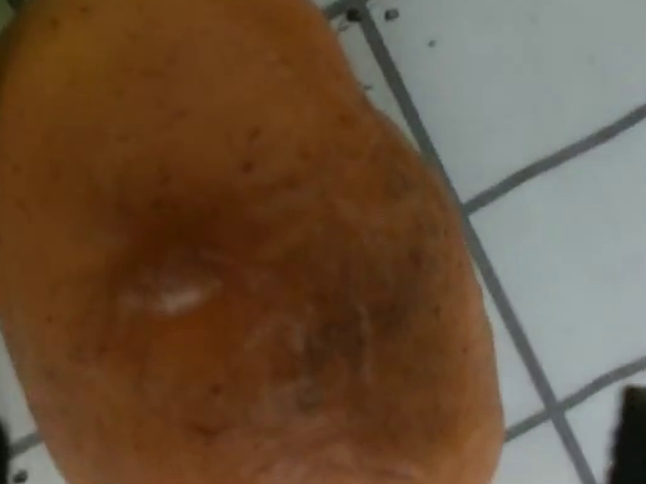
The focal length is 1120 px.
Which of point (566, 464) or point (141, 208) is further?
point (566, 464)

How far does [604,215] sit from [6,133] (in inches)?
4.21

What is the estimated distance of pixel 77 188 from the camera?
5.04 inches

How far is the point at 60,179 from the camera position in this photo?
0.13 m

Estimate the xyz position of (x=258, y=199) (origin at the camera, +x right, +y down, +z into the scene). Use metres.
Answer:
(-0.007, -0.005, 0.124)

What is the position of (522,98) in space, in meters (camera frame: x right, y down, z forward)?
(0.034, -0.024, 0.189)

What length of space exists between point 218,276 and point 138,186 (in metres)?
0.01

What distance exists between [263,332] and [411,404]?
0.02m

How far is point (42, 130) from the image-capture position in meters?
0.13

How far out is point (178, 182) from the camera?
0.12 meters

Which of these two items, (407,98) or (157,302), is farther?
(407,98)

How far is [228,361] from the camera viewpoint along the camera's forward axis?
12.2 cm

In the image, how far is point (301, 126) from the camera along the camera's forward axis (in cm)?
12.8

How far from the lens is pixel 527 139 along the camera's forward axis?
0.19 metres

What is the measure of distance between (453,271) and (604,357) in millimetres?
72

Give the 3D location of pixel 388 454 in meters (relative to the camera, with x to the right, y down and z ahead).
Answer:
(0.007, 0.024, 0.129)

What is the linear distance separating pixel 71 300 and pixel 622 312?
0.358 feet

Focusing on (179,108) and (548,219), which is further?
(548,219)

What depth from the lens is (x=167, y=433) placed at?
0.409ft

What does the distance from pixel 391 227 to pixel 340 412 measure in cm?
2.2

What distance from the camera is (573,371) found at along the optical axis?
201 millimetres
